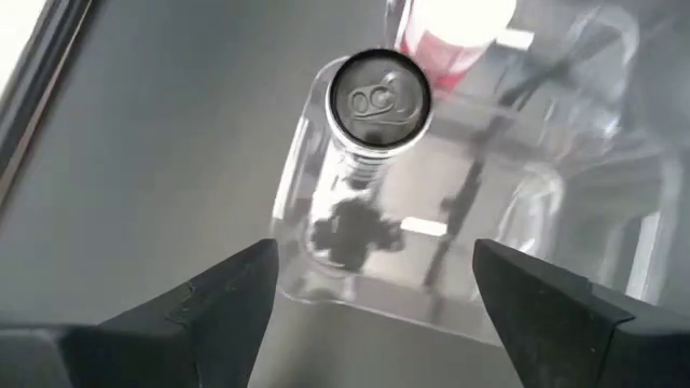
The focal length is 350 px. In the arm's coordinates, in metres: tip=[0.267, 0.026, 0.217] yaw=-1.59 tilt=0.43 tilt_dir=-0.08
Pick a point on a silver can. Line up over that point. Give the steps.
Silver can: at (380, 91)
Spot straight below the gripper: (353, 235)
Error right in the image ≈ 0.007 m
Error up in the image ≈ 0.079 m
Image right, in the arm's axes = (cos(yaw), sin(yaw)) = (cos(-1.59), sin(-1.59)) = (-0.019, -1.000)
Image up, in the arm's axes = (-sin(yaw), cos(yaw)) = (1.000, -0.019)
Move = error right * image right + error up * image up = 0.007 * (-0.019, -1.000) + 0.079 * (1.000, -0.019) = (0.079, -0.009) m
Goal = tip + move = (0.267, 0.026) + (0.079, -0.009) = (0.346, 0.017) m
Distance to move = sqrt(0.079^2 + (-0.009)^2) = 0.080 m
Lined up already (within 0.02 m)? 0.080 >= 0.02, so no
